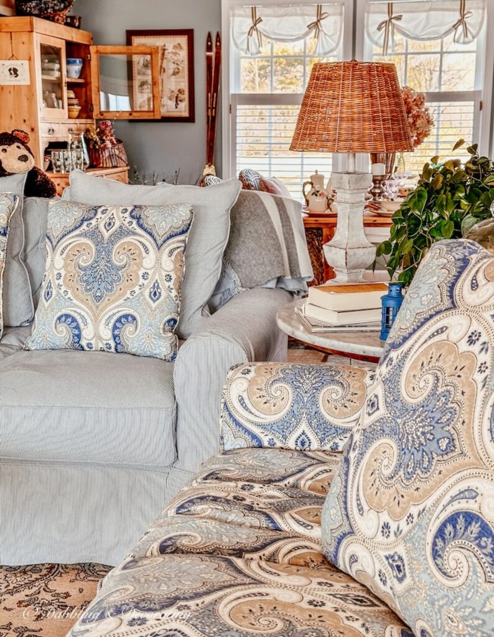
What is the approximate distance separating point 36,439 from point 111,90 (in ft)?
13.2

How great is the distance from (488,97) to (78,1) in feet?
9.89

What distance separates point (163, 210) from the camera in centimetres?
223

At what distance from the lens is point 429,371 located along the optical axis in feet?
3.26

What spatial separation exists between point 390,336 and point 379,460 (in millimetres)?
211

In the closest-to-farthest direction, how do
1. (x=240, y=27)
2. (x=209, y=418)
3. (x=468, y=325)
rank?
(x=468, y=325)
(x=209, y=418)
(x=240, y=27)

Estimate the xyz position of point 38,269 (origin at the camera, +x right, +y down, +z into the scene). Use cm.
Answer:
(-69, -16, 253)

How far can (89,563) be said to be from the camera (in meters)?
2.06

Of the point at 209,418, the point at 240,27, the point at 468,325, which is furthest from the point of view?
the point at 240,27

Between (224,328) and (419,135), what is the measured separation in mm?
2901

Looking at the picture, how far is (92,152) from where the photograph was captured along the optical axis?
17.2ft

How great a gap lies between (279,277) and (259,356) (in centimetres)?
56

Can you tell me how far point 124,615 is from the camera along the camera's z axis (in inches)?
36.3

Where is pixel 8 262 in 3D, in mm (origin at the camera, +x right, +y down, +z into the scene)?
(-761, -180, 2416)

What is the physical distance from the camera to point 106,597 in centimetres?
99

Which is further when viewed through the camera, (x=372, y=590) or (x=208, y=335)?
(x=208, y=335)

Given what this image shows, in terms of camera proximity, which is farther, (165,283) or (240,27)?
(240,27)

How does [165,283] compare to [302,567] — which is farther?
[165,283]

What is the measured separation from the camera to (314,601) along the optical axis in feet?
3.12

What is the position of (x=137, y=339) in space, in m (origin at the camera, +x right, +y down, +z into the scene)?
(-0.32, 0.06, 2.18)

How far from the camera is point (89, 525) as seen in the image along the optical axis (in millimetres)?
2010

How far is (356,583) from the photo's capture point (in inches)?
40.6

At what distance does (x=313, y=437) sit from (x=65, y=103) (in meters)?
4.15
